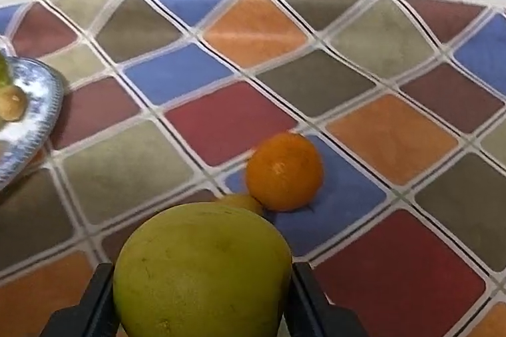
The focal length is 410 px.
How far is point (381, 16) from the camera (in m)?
0.298
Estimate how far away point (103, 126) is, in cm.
28.1
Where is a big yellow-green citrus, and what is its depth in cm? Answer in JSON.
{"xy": [202, 290], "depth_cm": 8.9}
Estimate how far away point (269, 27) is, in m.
0.328
